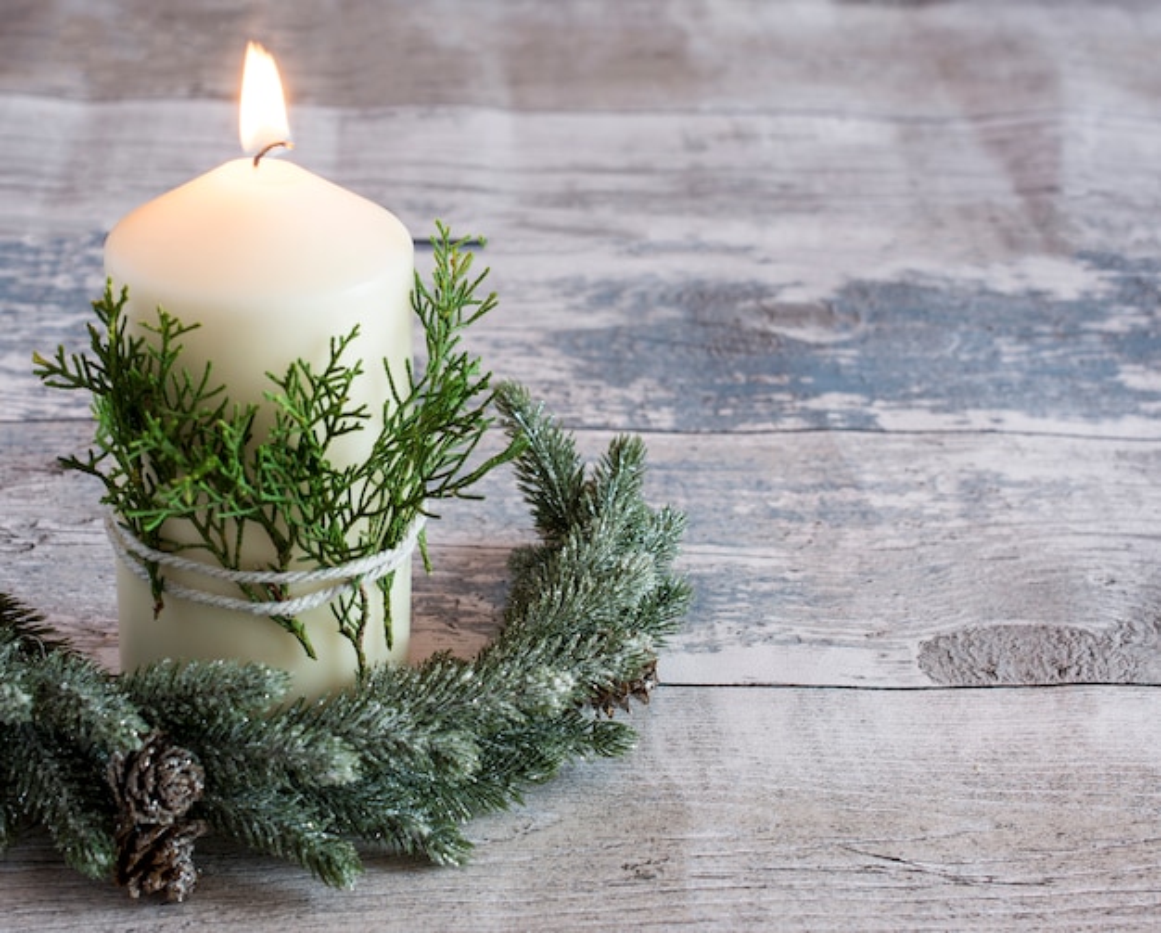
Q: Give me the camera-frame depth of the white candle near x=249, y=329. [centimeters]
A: 51.6 cm.
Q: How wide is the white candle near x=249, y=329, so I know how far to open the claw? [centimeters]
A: 6.4 cm.
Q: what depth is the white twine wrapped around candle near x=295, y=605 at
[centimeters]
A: 53.6 cm.
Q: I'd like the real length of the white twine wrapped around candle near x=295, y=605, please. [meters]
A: 0.068 m.
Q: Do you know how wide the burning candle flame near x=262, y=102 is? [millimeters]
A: 10 mm.
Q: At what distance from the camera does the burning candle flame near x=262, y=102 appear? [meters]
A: 0.544 m.
